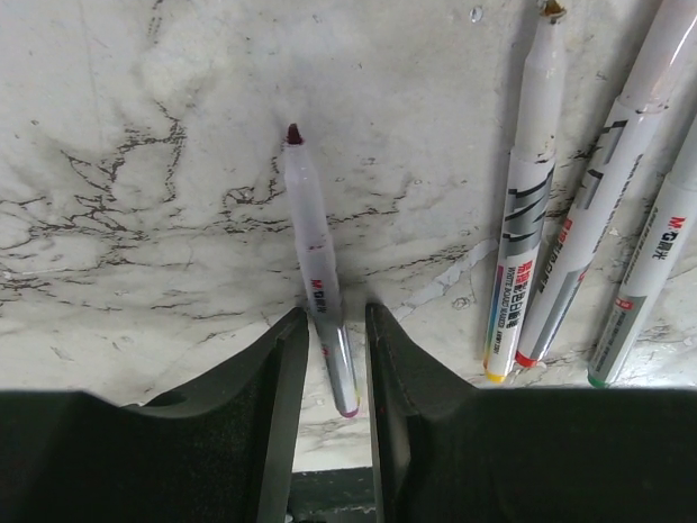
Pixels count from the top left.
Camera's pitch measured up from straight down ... 46°
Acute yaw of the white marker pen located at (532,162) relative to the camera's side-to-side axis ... 82°
